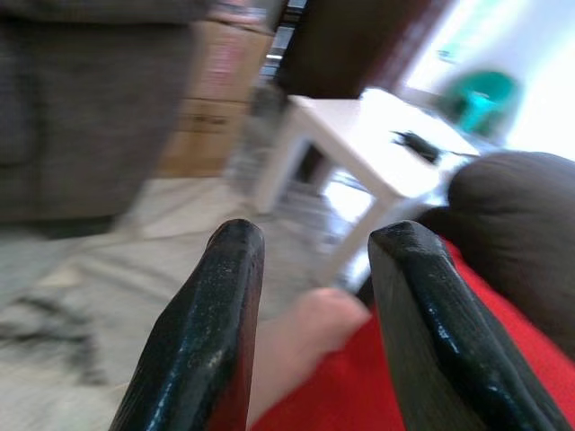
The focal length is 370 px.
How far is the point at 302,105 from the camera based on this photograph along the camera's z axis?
0.80 m

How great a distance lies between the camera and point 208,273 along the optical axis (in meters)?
0.07

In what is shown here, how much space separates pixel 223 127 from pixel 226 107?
57 millimetres

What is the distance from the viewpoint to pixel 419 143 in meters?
0.88

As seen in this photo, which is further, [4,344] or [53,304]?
[53,304]

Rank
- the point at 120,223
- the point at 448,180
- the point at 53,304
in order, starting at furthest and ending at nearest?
1. the point at 120,223
2. the point at 53,304
3. the point at 448,180

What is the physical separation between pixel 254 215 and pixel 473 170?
0.67 metres

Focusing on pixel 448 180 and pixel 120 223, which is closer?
pixel 448 180

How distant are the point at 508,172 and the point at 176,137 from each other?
70.6cm

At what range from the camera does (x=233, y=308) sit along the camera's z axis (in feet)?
0.20

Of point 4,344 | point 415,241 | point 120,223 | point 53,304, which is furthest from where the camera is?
point 120,223

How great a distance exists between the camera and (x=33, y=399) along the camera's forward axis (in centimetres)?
51.7

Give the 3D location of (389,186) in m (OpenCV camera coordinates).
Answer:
(0.190, -0.055, 0.703)

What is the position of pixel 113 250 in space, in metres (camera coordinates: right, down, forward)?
(-0.367, 0.075, 0.749)

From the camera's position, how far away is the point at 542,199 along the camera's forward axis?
338 mm

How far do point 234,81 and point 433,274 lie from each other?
851mm

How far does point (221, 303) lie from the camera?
6.2 centimetres

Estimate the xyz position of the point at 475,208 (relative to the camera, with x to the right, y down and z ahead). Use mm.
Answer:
(186, -6, 366)

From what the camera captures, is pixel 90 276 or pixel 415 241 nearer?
pixel 415 241

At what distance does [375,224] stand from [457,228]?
0.36 metres

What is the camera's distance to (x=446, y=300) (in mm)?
62

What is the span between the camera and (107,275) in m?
0.71
